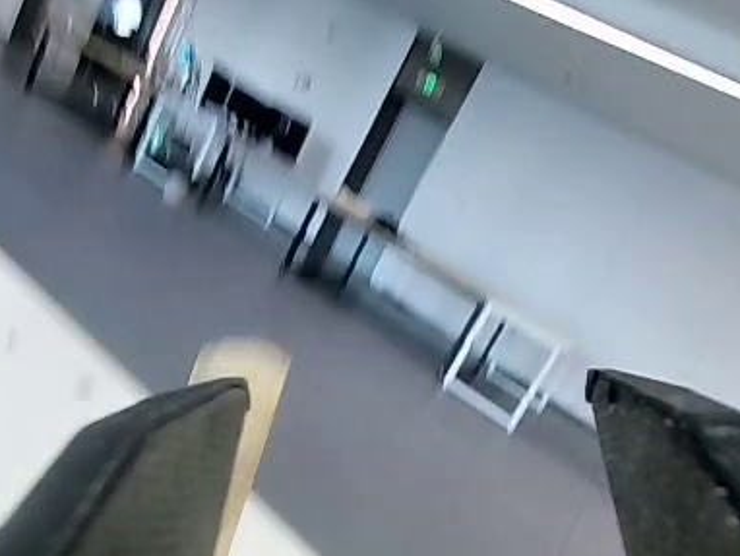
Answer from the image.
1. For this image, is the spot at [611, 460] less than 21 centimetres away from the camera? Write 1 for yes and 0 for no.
1
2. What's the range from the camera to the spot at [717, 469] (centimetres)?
6.0
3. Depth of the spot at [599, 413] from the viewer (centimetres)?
9.2
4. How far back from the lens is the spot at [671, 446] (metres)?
0.067
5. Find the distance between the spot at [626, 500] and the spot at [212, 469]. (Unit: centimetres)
6.1
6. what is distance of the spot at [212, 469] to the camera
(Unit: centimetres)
8.9
